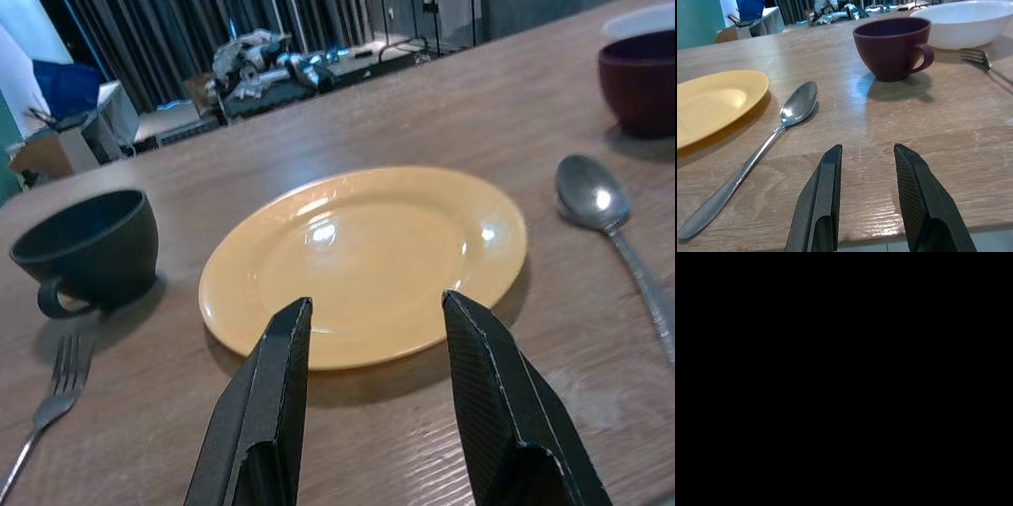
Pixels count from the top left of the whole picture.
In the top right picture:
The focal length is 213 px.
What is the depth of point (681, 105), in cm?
31.2
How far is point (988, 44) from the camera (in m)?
0.314
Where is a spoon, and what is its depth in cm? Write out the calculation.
Location: (776, 131)
Edge pixels: (687, 240), (816, 86)
Size in the image = sqrt((816 - 687)^2 + (240 - 86)^2) = 201 px
True size ≈ 19.5 cm
Distance from the camera = focal length * true size / size in the image = 213 * 19.5 / 201 = 20.7 cm
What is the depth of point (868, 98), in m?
0.253
